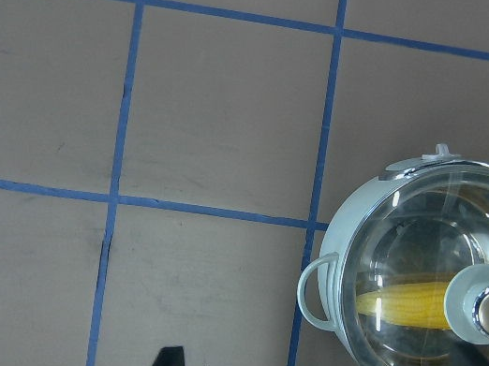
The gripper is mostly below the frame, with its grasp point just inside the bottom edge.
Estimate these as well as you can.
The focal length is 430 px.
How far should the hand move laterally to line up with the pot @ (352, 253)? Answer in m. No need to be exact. Looks like 0.05 m right.
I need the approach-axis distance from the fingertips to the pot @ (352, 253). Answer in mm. Still 238 mm.
